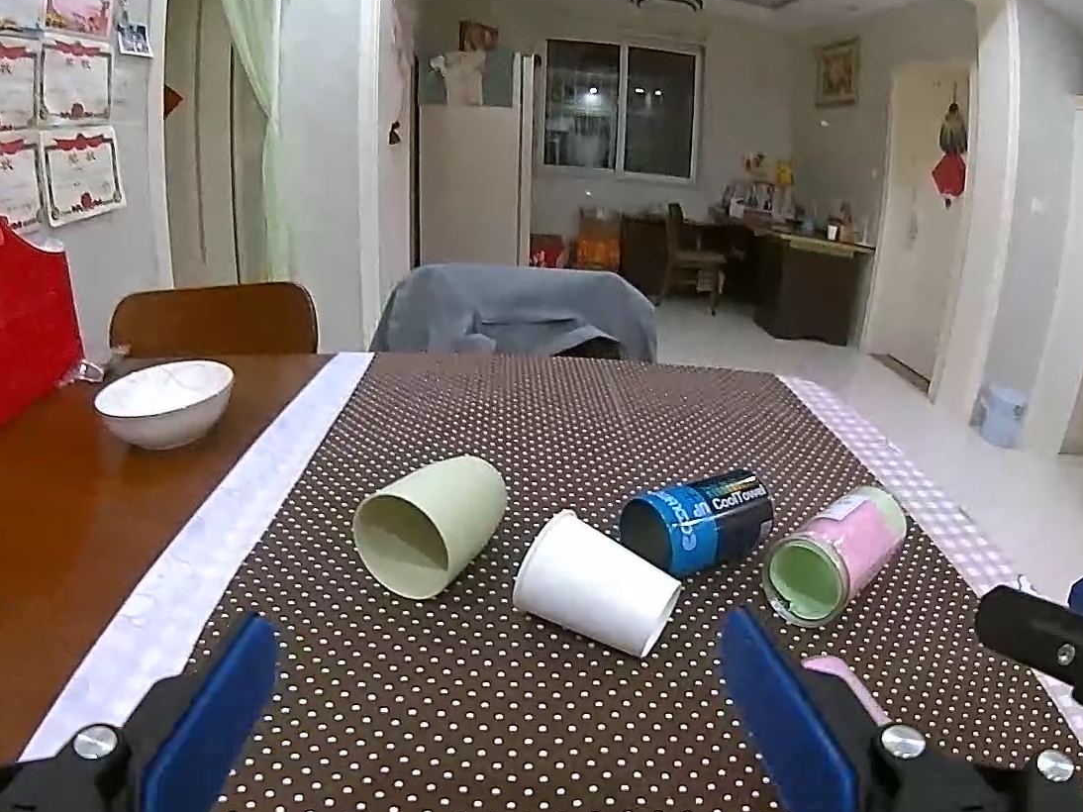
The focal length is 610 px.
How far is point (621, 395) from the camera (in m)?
0.747
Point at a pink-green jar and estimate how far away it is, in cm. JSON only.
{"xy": [836, 553], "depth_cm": 35.1}
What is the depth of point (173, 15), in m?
1.667
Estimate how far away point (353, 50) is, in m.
1.977
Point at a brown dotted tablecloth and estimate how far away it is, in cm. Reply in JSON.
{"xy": [490, 777], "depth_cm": 27.8}
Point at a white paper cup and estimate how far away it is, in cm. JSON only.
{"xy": [594, 582], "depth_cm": 34.6}
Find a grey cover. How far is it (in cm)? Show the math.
Pixel: (514, 316)
Edge pixels: (385, 305), (655, 317)
Apparent span = sqrt((655 - 385)^2 + (317 - 305)^2) = 270 px
Physical span ≈ 49.4 cm
Depth = focal length * physical span / apparent span = 610 * 49.4 / 270 = 111.6 cm
